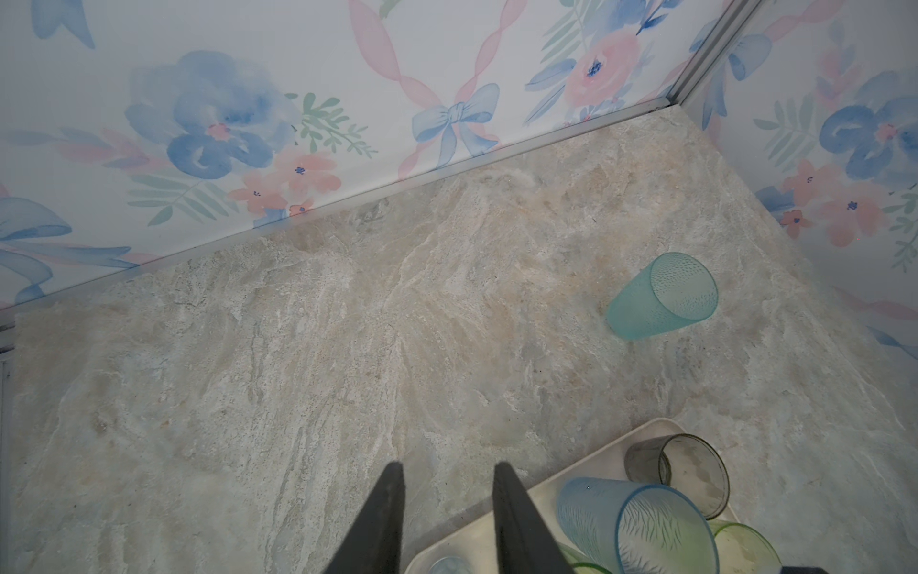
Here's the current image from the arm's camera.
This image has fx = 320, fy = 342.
Relative to the tall green tumbler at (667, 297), is steering to the left a move away from or toward it?
(a) away from
(b) toward
a
Hit the tall green tumbler sideways toward the nearest side edge of the frame. Which way is that, left or right?
(a) left
(b) right
b
